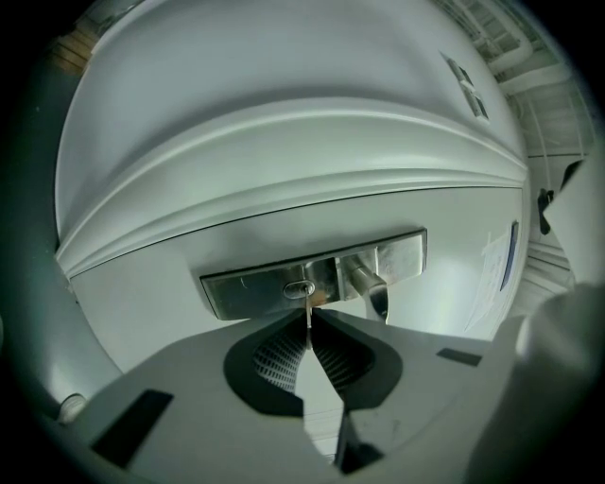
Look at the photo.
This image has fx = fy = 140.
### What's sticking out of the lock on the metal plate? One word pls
Key

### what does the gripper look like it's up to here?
It seems to be working a key in the lock on the white unit, either inserting, turning or removing it.

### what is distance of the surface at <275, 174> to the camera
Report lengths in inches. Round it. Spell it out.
six inches

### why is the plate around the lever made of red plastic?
It isn't red plastic, the plate is a shiny silver metal-looking one.

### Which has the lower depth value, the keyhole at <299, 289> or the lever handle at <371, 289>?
the lever handle

